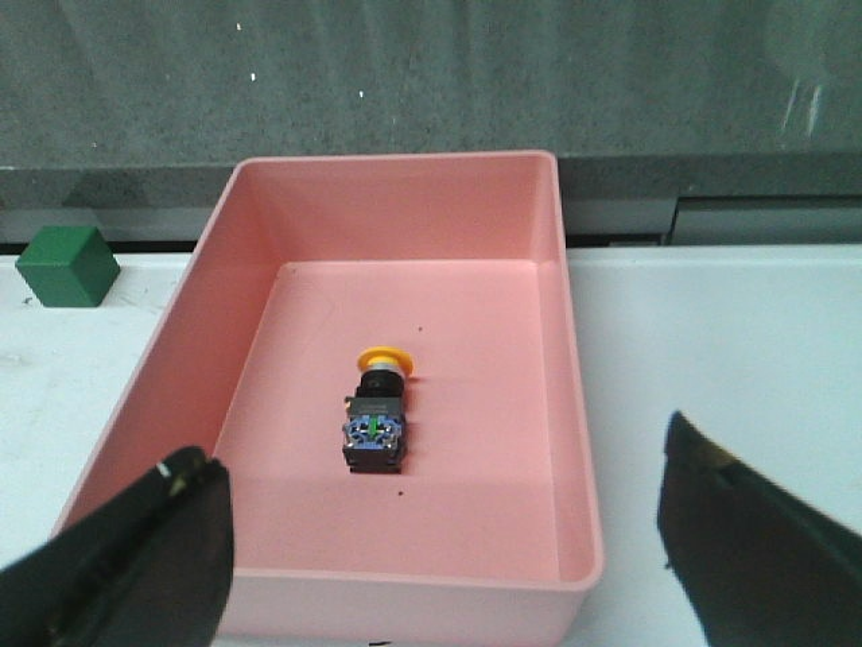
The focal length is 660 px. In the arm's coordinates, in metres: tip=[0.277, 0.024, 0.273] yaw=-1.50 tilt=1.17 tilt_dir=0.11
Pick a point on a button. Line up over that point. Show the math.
Button: at (377, 411)
Going straight down, the gripper lands: below the picture
Error right in the picture ≈ -0.058 m
Error up in the picture ≈ 0.191 m
Picture right, in the arm's axes = (cos(yaw), sin(yaw)) = (cos(-1.50), sin(-1.50)) = (0.071, -0.997)
Picture up, in the arm's axes = (-sin(yaw), cos(yaw)) = (0.997, 0.071)
Move = error right × picture right + error up × picture up = -0.058 × (0.071, -0.997) + 0.191 × (0.997, 0.071) = (0.186, 0.071) m
New position = tip + move = (0.277, 0.024) + (0.186, 0.071) = (0.463, 0.095) m
Distance to move = √(0.186² + 0.071²) = 0.199 m
Lined up before the move (within 0.02 m)? 0.199 ≥ 0.02, so no
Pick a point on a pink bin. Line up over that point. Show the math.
Pink bin: at (570, 403)
Going straight down, the gripper lands: below the picture
Error right in the picture ≈ 0.052 m
Error up in the picture ≈ 0.147 m
Picture right, in the arm's axes = (cos(yaw), sin(yaw)) = (cos(-1.50), sin(-1.50)) = (0.071, -0.997)
Picture up, in the arm's axes = (-sin(yaw), cos(yaw)) = (0.997, 0.071)
Move = error right × picture right + error up × picture up = 0.052 × (0.071, -0.997) + 0.147 × (0.997, 0.071) = (0.150, -0.041) m
New position = tip + move = (0.277, 0.024) + (0.150, -0.041) = (0.427, -0.017) m
Distance to move = √(0.150² + (-0.041)²) = 0.156 m
Lined up before the move (within 0.02 m)? 0.156 ≥ 0.02, so no
